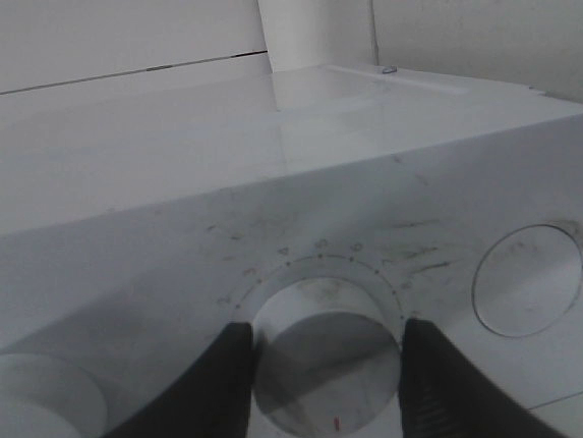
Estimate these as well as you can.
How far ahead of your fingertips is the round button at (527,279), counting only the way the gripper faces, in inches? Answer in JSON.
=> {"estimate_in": 1.2}
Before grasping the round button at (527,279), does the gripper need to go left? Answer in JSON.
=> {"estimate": false}
